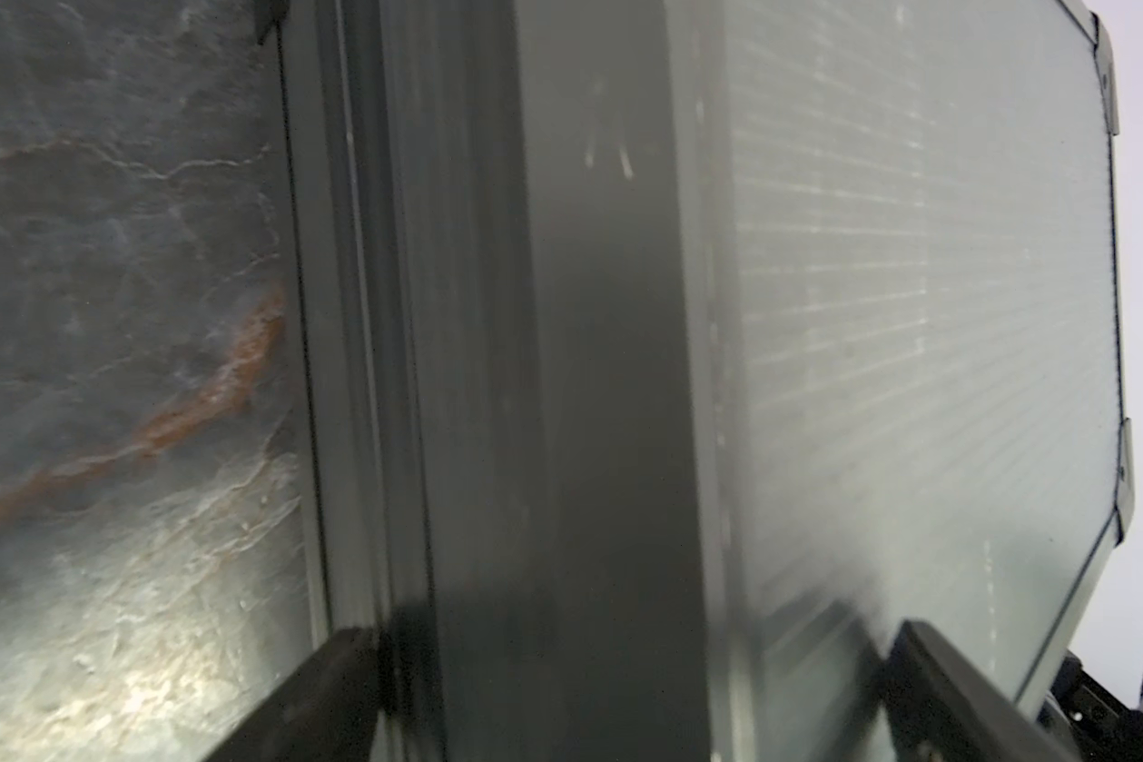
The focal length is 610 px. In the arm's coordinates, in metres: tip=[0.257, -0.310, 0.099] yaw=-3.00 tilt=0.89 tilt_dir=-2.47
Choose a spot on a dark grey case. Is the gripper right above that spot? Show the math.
Dark grey case: pixel (691, 71)
Where the gripper would land: (618, 661)
Error right in the picture ≈ -0.013 m, ignoring height (the point only appears right of the landing spot because of the viewpoint)
Error up in the picture ≈ 0.077 m
Picture right, in the arm's axes = (cos(yaw), sin(yaw)) = (cos(-3.00), sin(-3.00)) = (-0.990, -0.141)
Picture up, in the arm's axes = (-sin(yaw), cos(yaw)) = (0.141, -0.990)
Move = error right × picture right + error up × picture up = -0.013 × (-0.990, -0.141) + 0.077 × (0.141, -0.990) = (0.024, -0.074) m
Target = tip + move = (0.257, -0.310) + (0.024, -0.074) = (0.281, -0.384) m
Length of the move = √(0.024² + (-0.074)²) = 0.078 m
Lined up (within 0.02 m)? 0.078 ≥ 0.02, so no
